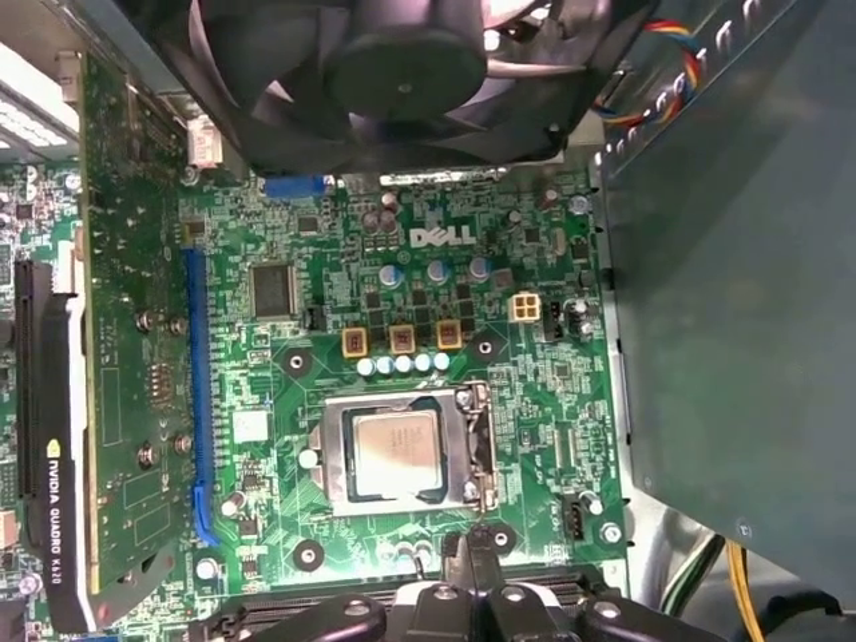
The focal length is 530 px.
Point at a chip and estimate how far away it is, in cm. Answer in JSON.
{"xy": [274, 280], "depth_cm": 21.0}
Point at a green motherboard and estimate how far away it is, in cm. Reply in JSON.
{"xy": [376, 351], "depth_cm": 21.0}
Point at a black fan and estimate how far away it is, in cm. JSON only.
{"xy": [425, 103], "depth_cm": 12.7}
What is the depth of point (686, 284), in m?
0.168
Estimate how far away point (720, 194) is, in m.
0.146
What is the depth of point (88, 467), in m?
0.137
